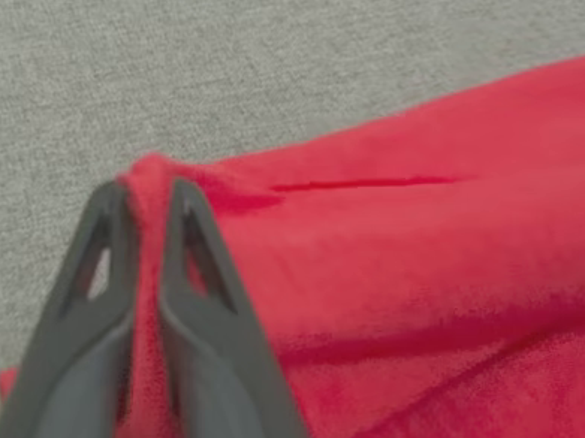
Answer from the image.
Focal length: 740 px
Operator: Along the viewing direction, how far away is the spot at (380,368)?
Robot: approximately 14.5 centimeters
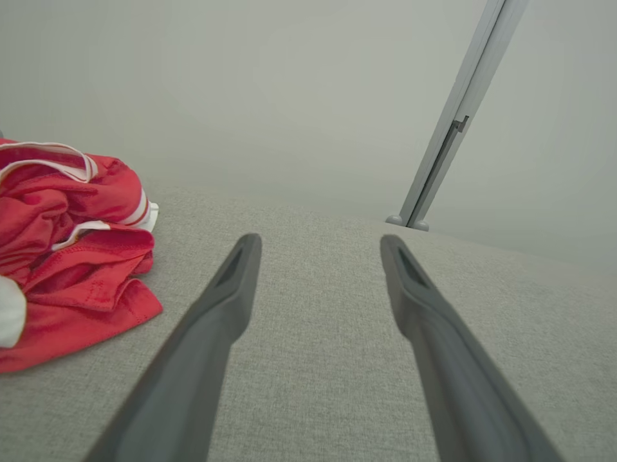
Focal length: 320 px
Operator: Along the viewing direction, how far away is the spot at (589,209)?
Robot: approximately 70.3 centimeters
